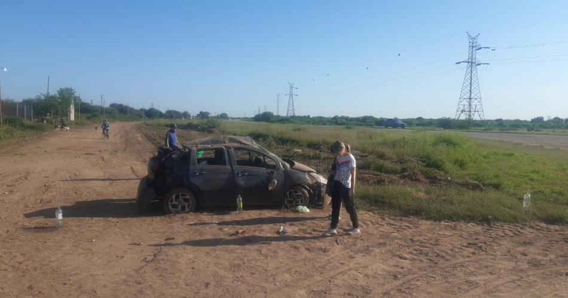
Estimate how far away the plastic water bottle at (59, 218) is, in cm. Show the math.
Edges: (58, 206), (59, 226)
Actual size ≈ 34.1 cm
Size in the image = √((59 - 58)² + (226 - 206)²) = 20 px
Focal length ≈ 460 px
Depth = focal length × actual size / size in the image = 460 × 34.1 / 20 = 784.3 cm
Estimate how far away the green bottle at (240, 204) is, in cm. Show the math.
Edges: (239, 194), (240, 212)
Actual size ≈ 35.2 cm
Size in the image = √((240 - 239)² + (212 - 194)²) = 18 px
Depth = focal length × actual size / size in the image = 460 × 35.2 / 18 = 899.6 cm
